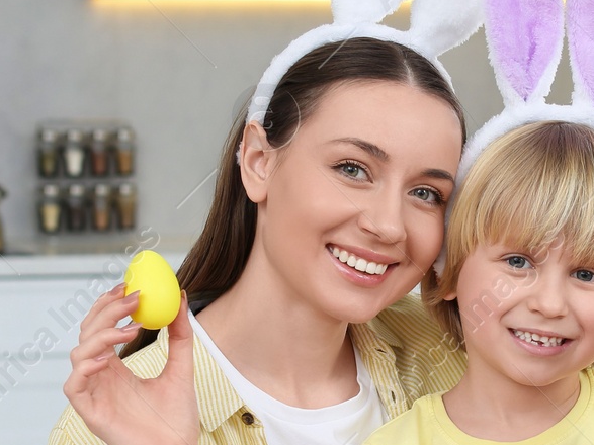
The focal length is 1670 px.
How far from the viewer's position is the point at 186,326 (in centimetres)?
150

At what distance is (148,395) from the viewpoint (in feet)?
4.93

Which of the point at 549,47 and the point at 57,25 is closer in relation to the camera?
the point at 549,47

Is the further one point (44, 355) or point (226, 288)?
point (44, 355)

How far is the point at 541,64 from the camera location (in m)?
1.71

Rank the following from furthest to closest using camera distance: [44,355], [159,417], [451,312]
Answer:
[44,355] > [451,312] > [159,417]

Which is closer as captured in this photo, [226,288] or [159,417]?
[159,417]

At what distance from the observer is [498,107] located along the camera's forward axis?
14.9ft

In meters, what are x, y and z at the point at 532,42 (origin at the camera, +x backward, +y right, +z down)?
(-1.69, 0.24, -0.18)

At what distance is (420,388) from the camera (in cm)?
188

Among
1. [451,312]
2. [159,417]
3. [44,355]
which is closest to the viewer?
[159,417]

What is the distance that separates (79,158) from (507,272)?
2782 millimetres

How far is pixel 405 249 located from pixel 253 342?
0.23 meters

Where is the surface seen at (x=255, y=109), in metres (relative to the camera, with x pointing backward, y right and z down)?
(-1.83, -0.04, -0.12)

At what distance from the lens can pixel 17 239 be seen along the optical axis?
14.2 ft

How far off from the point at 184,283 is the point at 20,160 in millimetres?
2515

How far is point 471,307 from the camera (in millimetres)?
1637

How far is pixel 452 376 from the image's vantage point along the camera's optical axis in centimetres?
188

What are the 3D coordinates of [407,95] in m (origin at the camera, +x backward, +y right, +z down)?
(-1.71, 0.11, -0.13)

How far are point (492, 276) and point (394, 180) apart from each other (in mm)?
149

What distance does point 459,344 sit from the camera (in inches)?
74.7

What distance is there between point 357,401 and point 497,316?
0.28 meters

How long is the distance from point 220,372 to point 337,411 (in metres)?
0.14
